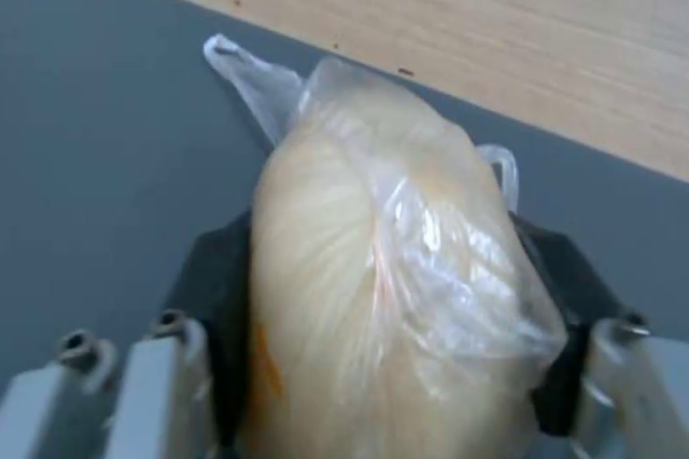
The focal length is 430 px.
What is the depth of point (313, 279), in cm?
8.6
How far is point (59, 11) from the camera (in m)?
0.180
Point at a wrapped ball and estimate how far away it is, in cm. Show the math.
Location: (391, 302)
Edges: (249, 280), (555, 302)
Apparent span = √((555 − 249)² + (302 − 280)²) = 307 px
True span ≈ 6.2 cm
Distance = focal length × true span / apparent span = 430 × 6.2 / 307 = 8.7 cm
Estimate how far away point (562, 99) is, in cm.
19.6
